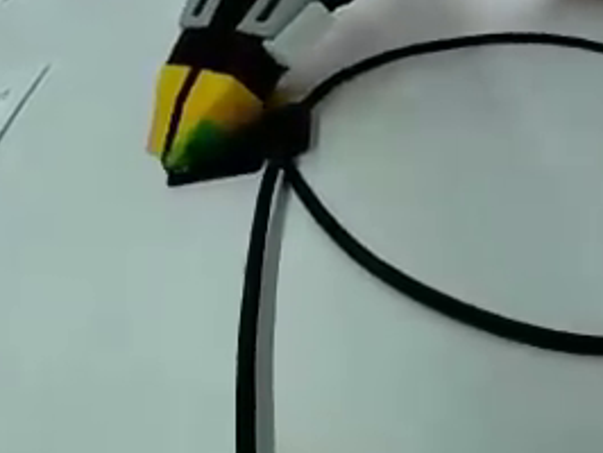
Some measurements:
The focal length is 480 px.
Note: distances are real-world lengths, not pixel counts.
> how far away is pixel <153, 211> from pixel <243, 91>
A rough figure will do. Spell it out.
Three inches.
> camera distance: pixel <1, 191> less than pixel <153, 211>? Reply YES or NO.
NO.
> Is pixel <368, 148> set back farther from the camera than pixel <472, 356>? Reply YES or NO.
YES.
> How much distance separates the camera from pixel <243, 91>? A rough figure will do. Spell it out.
Eight inches.
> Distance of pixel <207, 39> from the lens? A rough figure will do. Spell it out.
Eight inches.
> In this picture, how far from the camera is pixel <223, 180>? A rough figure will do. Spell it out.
Eight inches.
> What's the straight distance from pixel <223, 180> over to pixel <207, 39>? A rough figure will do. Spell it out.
Three inches.
